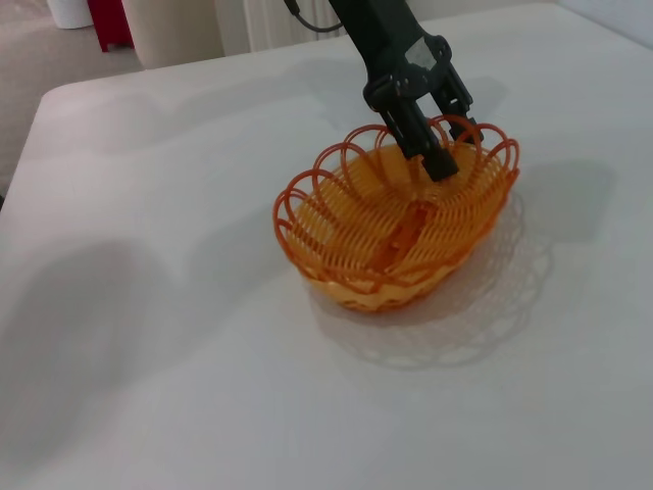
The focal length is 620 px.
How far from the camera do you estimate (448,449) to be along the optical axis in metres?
0.27

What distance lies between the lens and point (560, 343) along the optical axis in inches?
12.30

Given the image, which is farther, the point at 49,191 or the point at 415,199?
the point at 49,191

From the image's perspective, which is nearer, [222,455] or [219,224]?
[222,455]

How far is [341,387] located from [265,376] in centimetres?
4.0

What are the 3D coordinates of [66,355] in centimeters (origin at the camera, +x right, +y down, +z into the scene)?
(-14.5, 6.0, 34.0)

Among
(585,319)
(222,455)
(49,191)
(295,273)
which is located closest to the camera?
(222,455)

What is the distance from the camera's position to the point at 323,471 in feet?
0.88

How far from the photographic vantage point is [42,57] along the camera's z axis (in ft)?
9.58

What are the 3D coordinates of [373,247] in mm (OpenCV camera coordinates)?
(25, 1, 384)

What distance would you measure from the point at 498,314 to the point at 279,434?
133 millimetres

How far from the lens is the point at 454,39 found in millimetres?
681

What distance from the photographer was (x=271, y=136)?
0.53 m

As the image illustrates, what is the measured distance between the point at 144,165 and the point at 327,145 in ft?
0.50

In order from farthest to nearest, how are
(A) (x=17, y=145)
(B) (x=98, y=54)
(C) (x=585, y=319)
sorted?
(B) (x=98, y=54) > (A) (x=17, y=145) > (C) (x=585, y=319)

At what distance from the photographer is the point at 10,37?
128.20 inches

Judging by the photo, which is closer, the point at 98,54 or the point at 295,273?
the point at 295,273

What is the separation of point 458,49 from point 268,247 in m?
0.37

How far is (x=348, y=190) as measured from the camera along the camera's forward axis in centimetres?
41.9

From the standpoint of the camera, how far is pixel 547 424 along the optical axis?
275 mm

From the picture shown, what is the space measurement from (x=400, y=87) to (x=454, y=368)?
0.16 m

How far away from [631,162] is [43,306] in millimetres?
403

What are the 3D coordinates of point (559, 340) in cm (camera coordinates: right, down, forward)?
(11.4, 4.7, 31.4)
